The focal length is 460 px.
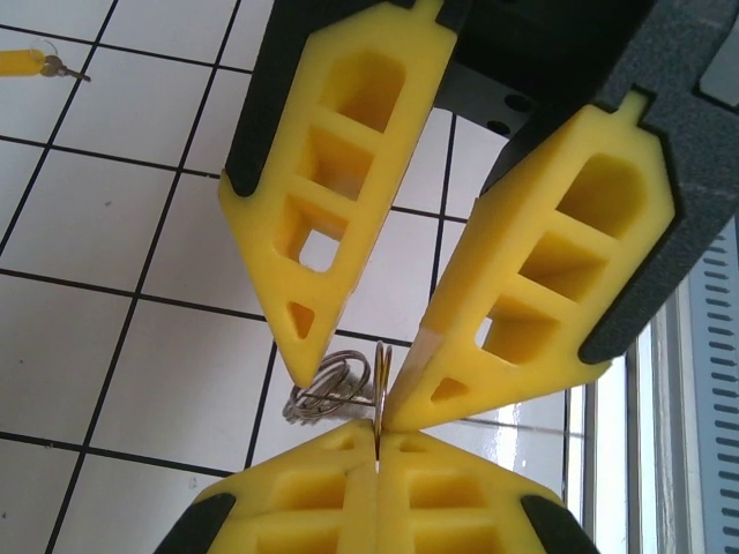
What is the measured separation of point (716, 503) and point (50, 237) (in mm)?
482

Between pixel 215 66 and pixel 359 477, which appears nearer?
pixel 359 477

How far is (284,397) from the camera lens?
0.295 meters

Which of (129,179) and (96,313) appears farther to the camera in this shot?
(129,179)

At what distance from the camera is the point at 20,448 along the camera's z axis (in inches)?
10.82

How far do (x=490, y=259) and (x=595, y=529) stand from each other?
0.959 ft

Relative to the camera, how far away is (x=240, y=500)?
0.063 metres

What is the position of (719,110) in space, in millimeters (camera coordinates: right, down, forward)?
(48, -23, 62)

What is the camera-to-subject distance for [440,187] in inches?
13.81

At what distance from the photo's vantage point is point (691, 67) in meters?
0.061

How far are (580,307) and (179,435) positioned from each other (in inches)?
10.87

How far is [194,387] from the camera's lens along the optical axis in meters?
0.293

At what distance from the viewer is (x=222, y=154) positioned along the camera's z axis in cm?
34.7

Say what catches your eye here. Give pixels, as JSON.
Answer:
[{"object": "keyring", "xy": [328, 389]}]

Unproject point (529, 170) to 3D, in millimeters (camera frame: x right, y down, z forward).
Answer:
(27, -18, 76)

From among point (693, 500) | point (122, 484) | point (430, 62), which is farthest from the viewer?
point (693, 500)

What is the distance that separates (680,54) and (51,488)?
34.7 cm

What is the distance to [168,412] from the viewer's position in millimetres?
287
